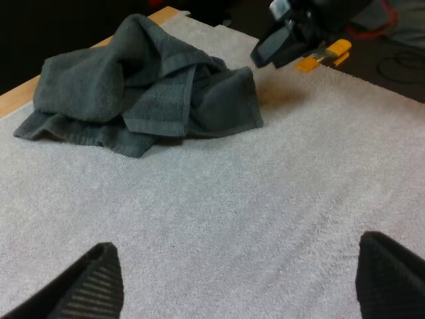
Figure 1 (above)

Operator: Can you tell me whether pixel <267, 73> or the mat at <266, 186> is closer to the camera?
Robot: the mat at <266, 186>
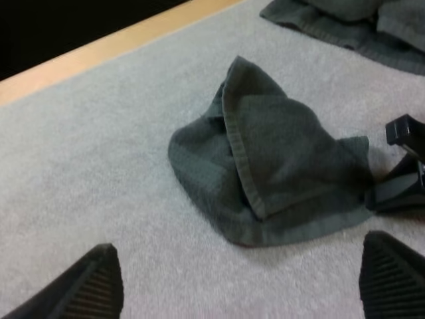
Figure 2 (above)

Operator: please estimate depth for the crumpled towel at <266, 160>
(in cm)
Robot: 39.9 cm
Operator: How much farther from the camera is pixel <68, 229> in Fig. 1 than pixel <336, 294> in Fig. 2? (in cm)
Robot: 8.9 cm
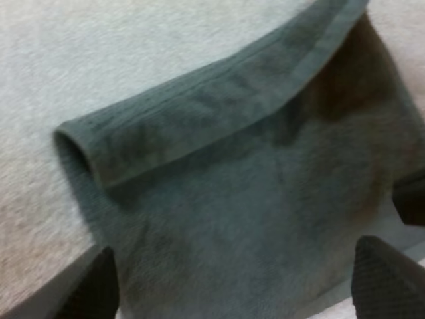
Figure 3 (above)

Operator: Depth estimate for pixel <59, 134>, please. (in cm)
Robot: 29.6 cm
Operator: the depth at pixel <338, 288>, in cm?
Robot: 31.8 cm
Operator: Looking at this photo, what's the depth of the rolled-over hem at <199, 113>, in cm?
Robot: 32.3 cm
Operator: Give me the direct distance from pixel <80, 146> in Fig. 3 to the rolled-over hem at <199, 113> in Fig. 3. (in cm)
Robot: 9.4 cm
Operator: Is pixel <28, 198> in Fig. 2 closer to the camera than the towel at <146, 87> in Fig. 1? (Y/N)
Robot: Y
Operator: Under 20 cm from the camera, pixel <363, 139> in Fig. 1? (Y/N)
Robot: N
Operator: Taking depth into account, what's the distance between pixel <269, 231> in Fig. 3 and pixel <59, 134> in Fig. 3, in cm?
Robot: 17.3 cm
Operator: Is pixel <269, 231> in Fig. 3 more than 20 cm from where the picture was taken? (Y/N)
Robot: Y
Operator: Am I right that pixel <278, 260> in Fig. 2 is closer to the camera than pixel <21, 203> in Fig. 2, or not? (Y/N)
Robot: Y
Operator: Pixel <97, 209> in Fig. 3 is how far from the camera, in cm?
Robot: 29.1 cm
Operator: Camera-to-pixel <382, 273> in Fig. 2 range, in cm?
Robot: 8.8 cm
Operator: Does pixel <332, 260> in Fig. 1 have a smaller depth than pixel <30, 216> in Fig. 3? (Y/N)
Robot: N
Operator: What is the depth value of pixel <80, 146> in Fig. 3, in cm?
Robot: 29.7 cm
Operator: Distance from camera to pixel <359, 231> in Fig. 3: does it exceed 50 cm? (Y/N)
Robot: N
